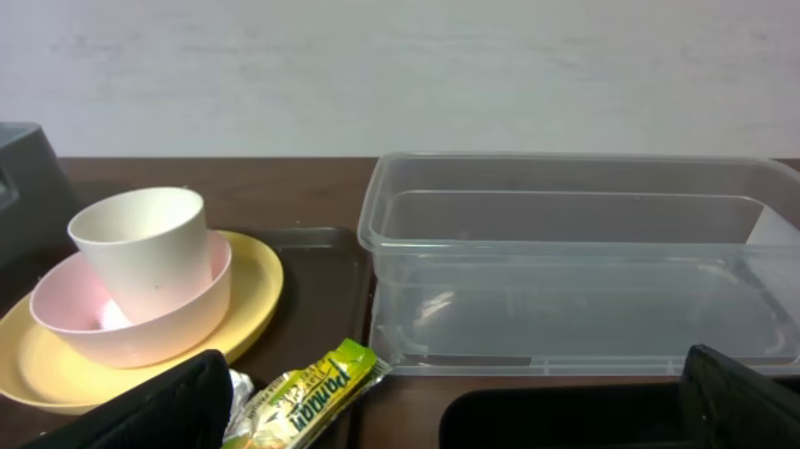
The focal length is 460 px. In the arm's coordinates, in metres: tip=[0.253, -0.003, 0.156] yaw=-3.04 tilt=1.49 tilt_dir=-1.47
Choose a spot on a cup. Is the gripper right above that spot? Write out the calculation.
Cup: pixel (137, 245)
Going straight down, the gripper lands: below the image
Gap right in the image ≈ -0.187 m
Gap up in the image ≈ 0.162 m
Image right, in the arm's axes = (cos(yaw), sin(yaw)) = (cos(-3.04), sin(-3.04)) = (-0.995, -0.101)
Image up, in the arm's axes = (-sin(yaw), cos(yaw)) = (0.101, -0.995)
Move = gap right * image right + gap up * image up = -0.187 * (-0.995, -0.101) + 0.162 * (0.101, -0.995) = (0.202, -0.142) m
Goal = tip + move = (0.253, -0.003) + (0.202, -0.142) = (0.455, -0.145) m
Distance to move = sqrt(0.202^2 + (-0.142)^2) = 0.247 m
Lined up (within 0.02 m)? 0.247 >= 0.02, so no
